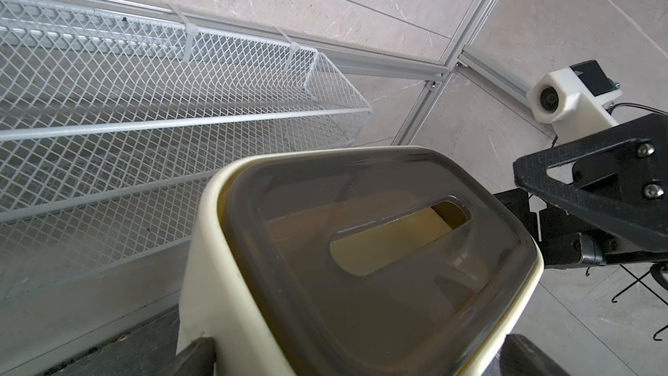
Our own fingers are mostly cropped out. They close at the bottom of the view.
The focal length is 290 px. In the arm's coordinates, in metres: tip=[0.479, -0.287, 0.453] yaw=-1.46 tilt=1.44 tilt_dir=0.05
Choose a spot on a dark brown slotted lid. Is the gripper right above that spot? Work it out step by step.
Dark brown slotted lid: at (328, 293)
Spot straight below the gripper: (361, 356)
Gap right in the image ≈ -0.016 m
Gap up in the image ≈ 0.014 m
Image right, in the arm's axes = (cos(yaw), sin(yaw)) = (cos(-1.46), sin(-1.46)) = (0.111, -0.994)
Image up, in the arm's axes = (-sin(yaw), cos(yaw)) = (0.994, 0.111)
Move = gap right * image right + gap up * image up = -0.016 * (0.111, -0.994) + 0.014 * (0.994, 0.111) = (0.012, 0.017) m
New position = tip + move = (0.479, -0.287) + (0.012, 0.017) = (0.491, -0.270) m
Distance to move = sqrt(0.012^2 + 0.017^2) = 0.021 m
Lined up (within 0.02 m)? 0.021 >= 0.02, so no
